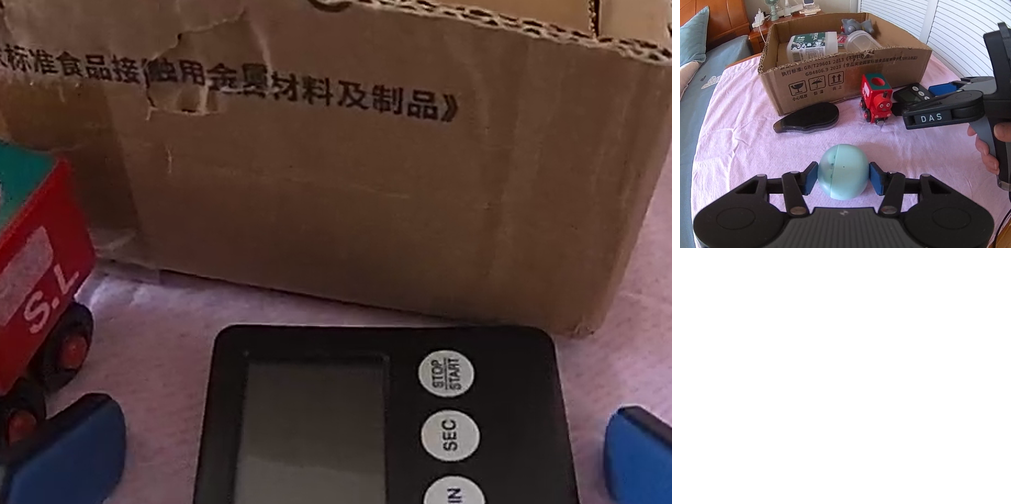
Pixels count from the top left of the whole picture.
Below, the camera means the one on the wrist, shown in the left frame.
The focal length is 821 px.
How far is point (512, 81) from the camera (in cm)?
12.3
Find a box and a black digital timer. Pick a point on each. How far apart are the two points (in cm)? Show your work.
Box: pixel (285, 129), depth ≈ 13.8 cm
Black digital timer: pixel (390, 447), depth ≈ 14.7 cm
Gap in the image plane ≈ 6.0 cm
Depth gap = 14.7 - 13.8 = 0.9 cm
Straight-line distance = sqrt(gap in the image plane^2 + depth gap^2) = sqrt(6.0^2 + 0.9^2) = 6.1 cm
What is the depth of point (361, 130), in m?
0.135
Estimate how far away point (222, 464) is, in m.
0.144
